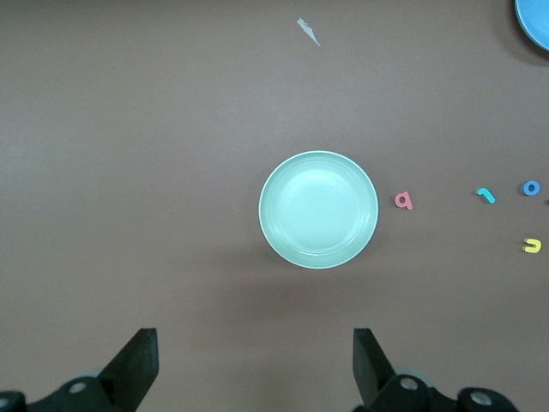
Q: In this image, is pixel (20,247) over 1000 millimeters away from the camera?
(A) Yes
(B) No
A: B
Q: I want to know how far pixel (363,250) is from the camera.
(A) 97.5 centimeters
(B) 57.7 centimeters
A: B
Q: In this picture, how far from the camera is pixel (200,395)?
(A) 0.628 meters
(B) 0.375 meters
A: A
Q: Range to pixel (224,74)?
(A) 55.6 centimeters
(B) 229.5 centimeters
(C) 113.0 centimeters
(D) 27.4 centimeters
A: A
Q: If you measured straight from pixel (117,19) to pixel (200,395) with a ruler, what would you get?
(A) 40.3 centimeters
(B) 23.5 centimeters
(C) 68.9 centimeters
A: C
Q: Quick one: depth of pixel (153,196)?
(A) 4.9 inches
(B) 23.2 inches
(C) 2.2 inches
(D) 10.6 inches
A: B
